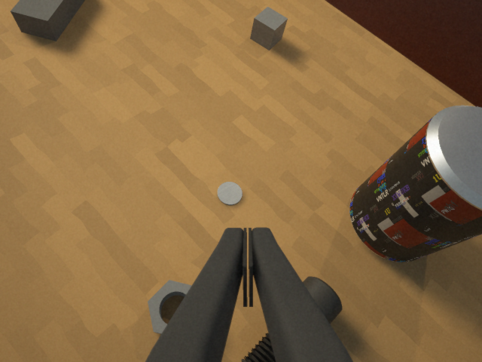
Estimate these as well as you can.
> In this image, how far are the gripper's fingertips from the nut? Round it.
3 in
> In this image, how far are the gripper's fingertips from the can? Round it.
4 in
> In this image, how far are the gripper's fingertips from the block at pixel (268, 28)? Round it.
10 in
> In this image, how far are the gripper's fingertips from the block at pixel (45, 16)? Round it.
11 in
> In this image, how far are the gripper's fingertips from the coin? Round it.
4 in
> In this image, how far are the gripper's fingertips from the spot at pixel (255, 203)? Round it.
4 in
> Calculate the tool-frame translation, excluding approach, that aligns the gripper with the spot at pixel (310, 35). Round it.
Right by 3 in / up by 6 in
